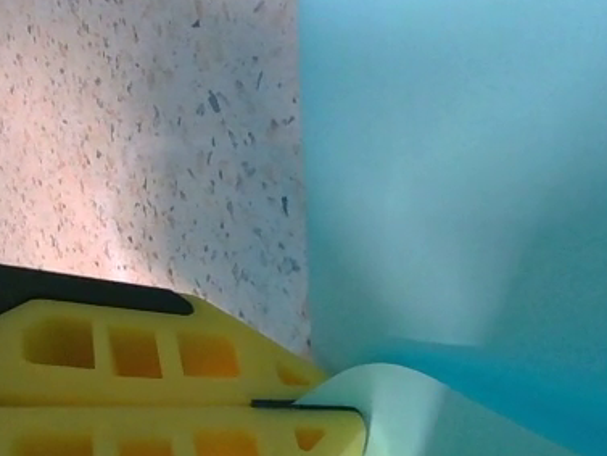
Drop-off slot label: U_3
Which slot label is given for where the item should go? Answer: U_3
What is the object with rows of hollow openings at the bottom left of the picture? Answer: A robot gripper's jaws
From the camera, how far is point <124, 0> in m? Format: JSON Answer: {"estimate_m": 0.162}
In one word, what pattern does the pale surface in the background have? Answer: Speckled
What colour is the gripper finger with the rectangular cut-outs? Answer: Yellow
